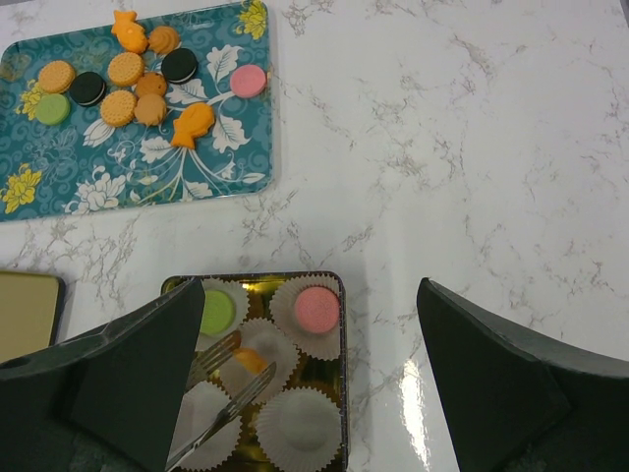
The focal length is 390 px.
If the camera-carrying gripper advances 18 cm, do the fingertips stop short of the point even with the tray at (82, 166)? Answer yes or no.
yes
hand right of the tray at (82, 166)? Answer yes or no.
yes
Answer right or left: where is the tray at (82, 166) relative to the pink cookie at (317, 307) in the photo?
left
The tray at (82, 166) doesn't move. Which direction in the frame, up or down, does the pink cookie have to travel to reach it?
up
